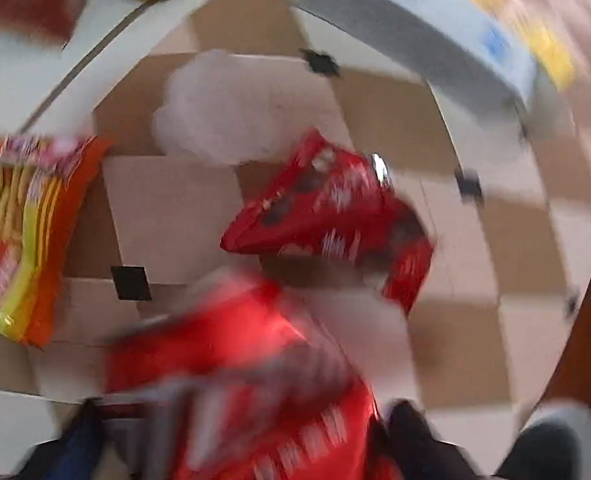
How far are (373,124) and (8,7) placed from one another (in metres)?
0.183

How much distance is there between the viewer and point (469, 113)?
171 millimetres

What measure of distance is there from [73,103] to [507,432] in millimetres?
244

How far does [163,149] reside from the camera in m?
0.148

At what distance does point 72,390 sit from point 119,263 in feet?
0.177

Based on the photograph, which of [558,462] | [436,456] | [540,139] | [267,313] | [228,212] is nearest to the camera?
[436,456]

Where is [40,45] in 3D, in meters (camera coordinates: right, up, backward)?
(-0.115, 0.098, -0.146)

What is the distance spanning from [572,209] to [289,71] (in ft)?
0.515

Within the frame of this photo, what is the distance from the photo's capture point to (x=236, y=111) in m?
0.154

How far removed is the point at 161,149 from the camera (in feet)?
0.483

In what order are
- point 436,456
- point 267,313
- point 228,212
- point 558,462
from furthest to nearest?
point 558,462, point 228,212, point 267,313, point 436,456

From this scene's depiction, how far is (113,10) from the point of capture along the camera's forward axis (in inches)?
6.06

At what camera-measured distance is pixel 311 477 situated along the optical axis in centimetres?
8.5

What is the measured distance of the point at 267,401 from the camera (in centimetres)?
9.0

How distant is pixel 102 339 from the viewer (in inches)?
5.28

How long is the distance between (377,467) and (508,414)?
0.334 feet

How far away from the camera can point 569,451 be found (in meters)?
0.379

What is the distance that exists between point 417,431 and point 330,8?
166 mm

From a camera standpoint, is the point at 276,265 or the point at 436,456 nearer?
the point at 436,456

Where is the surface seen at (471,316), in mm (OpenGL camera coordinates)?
(76, -30, -157)

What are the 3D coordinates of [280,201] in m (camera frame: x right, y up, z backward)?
(-0.004, 0.012, -0.126)

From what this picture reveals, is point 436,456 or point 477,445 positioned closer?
point 436,456
